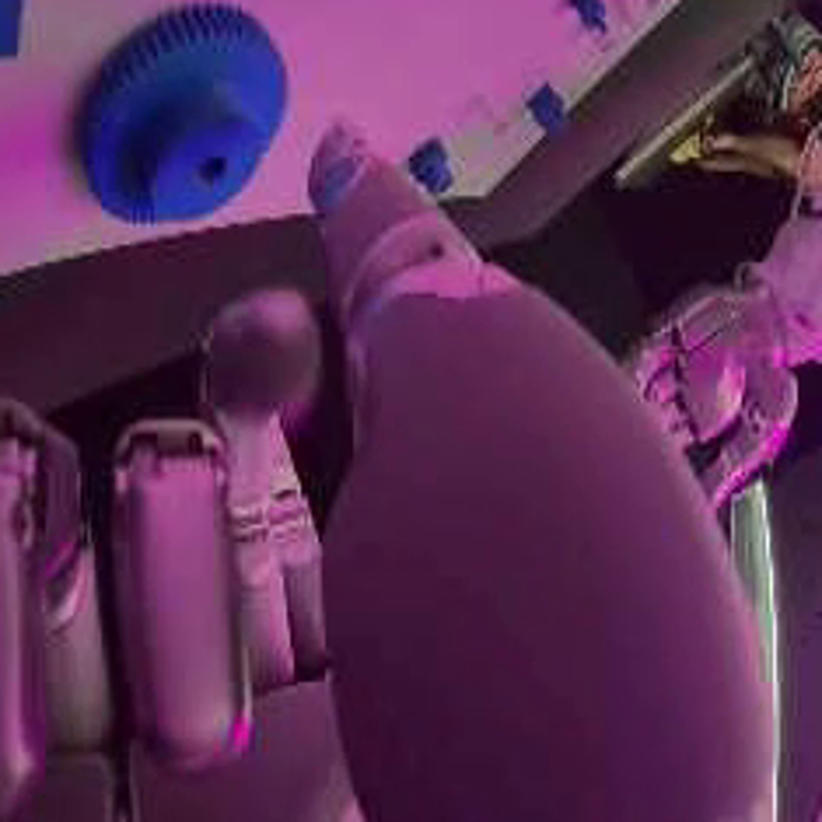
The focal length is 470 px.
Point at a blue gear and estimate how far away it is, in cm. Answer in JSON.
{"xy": [187, 106], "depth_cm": 10.7}
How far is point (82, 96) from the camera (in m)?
0.10
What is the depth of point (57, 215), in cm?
12.8
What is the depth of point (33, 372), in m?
0.20
